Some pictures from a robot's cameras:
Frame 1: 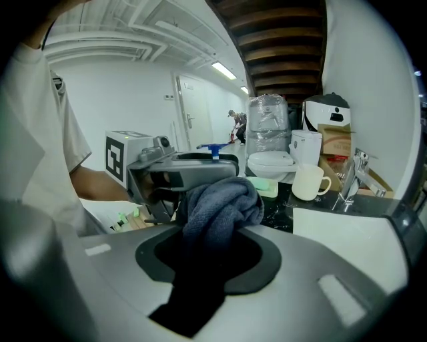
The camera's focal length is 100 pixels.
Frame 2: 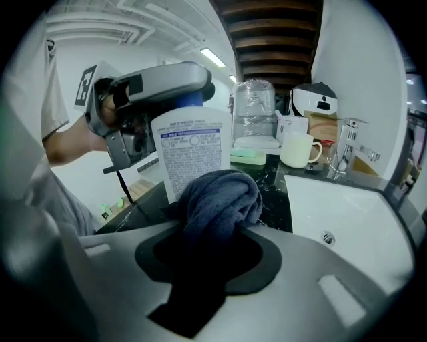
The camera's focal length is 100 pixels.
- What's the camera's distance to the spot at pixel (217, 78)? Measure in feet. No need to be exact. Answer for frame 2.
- 10 feet
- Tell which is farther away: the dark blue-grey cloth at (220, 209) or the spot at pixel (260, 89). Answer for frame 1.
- the spot at pixel (260, 89)
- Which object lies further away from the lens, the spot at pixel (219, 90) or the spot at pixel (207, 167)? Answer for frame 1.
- the spot at pixel (219, 90)
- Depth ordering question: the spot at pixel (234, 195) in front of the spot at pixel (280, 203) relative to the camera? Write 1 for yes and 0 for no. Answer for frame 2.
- 1
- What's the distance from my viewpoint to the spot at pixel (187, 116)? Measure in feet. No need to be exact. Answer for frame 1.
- 6 feet
